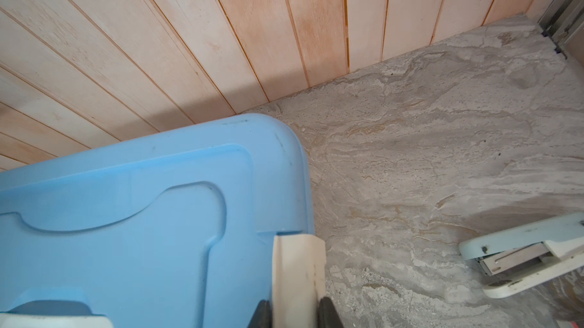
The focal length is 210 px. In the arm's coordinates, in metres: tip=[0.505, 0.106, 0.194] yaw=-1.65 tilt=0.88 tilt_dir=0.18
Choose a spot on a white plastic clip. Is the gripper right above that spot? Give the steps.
White plastic clip: at (296, 258)
Where the gripper would land: (290, 310)
Error right in the picture ≈ 0.004 m
Error up in the picture ≈ 0.020 m
Picture right, in the arm's axes = (cos(yaw), sin(yaw)) = (cos(-1.65), sin(-1.65)) = (-0.079, -0.997)
Picture up, in the arm's axes = (-sin(yaw), cos(yaw)) = (0.997, -0.079)
Move = error right · picture right + error up · picture up = 0.004 · (-0.079, -0.997) + 0.020 · (0.997, -0.079) = (0.020, -0.006) m
Goal = tip + move = (0.505, 0.106) + (0.020, -0.006) = (0.525, 0.100) m
Distance to move = √(0.020² + (-0.006)²) = 0.021 m
Lined up (within 0.02 m)? 0.021 ≥ 0.02, so no
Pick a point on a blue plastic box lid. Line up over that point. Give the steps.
Blue plastic box lid: at (133, 216)
Where the gripper would land: (290, 310)
Error right in the picture ≈ -0.105 m
Error up in the picture ≈ 0.048 m
Picture right, in the arm's axes = (cos(yaw), sin(yaw)) = (cos(-1.65), sin(-1.65)) = (-0.079, -0.997)
Picture up, in the arm's axes = (-sin(yaw), cos(yaw)) = (0.997, -0.079)
Move = error right · picture right + error up · picture up = -0.105 · (-0.079, -0.997) + 0.048 · (0.997, -0.079) = (0.056, 0.101) m
Goal = tip + move = (0.505, 0.106) + (0.056, 0.101) = (0.561, 0.207) m
Distance to move = √(0.056² + 0.101²) = 0.115 m
Lined up before the move (within 0.02 m)? 0.115 ≥ 0.02, so no
